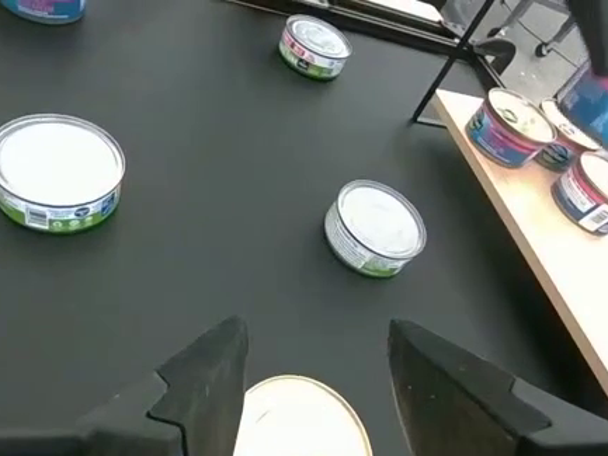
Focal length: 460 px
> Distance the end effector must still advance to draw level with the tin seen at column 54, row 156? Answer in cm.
21.3 cm
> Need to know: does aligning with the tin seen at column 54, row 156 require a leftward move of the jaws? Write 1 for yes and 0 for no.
1
